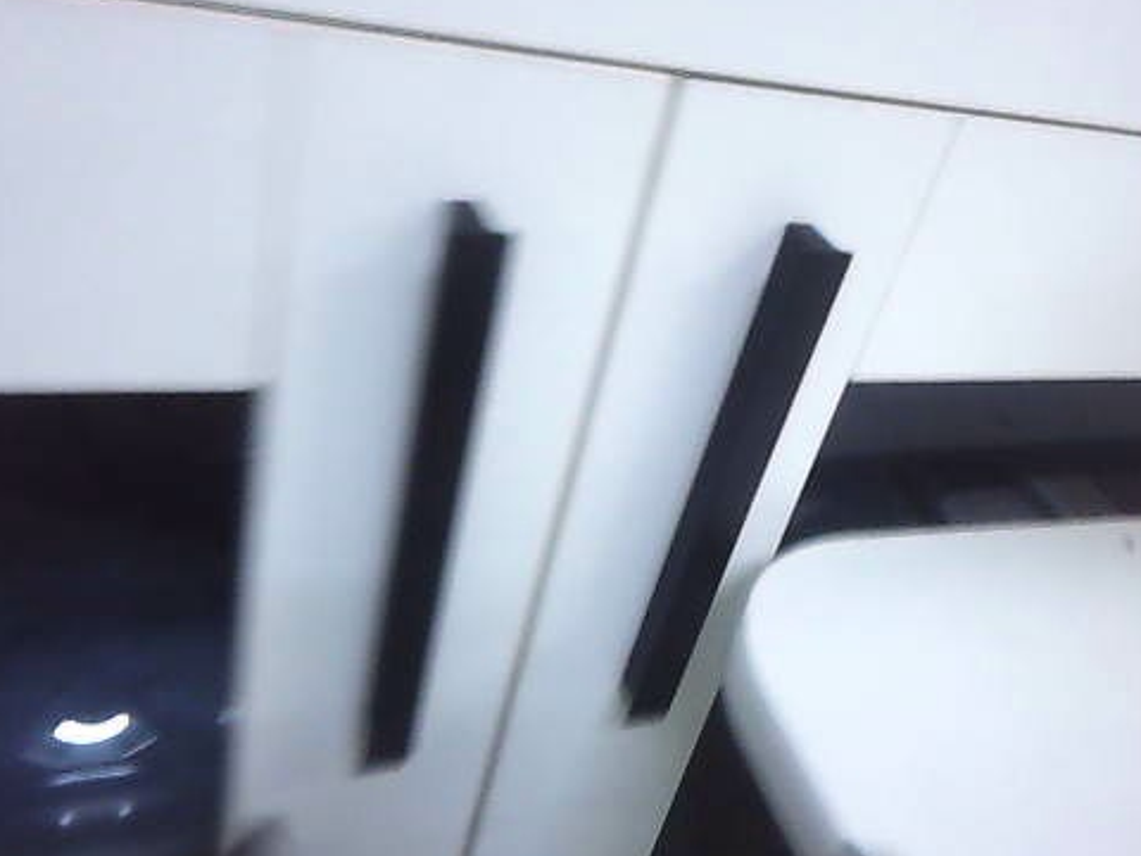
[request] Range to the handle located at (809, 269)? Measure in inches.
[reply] 8.8 in
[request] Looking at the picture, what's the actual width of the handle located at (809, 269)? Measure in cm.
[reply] 1.5 cm
